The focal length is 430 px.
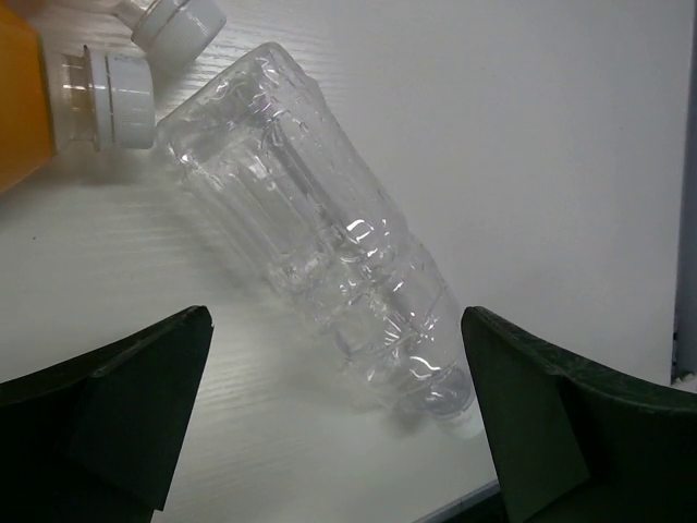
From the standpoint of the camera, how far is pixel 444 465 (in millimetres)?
284

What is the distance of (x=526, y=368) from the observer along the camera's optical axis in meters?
0.097

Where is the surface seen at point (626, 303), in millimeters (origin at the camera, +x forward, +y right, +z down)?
(388, 253, 33)

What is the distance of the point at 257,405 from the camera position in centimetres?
21.1

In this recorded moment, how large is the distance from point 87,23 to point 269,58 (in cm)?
7.0

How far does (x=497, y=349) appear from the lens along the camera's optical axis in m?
0.116

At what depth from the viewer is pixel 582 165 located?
332 millimetres

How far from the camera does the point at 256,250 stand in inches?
8.01

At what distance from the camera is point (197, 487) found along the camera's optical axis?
0.200 m

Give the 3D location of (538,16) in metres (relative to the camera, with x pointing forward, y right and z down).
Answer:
(0.291, 0.129, -0.173)

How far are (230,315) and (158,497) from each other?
0.096m

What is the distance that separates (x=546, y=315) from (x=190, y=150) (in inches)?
10.86

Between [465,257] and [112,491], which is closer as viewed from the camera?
[112,491]

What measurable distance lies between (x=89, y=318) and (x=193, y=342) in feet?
0.215

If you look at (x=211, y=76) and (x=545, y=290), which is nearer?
(x=211, y=76)

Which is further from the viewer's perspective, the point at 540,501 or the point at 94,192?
the point at 94,192

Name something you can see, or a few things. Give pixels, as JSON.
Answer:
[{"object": "clear bottle", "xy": [315, 229]}]

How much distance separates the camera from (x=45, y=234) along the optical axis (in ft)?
0.526
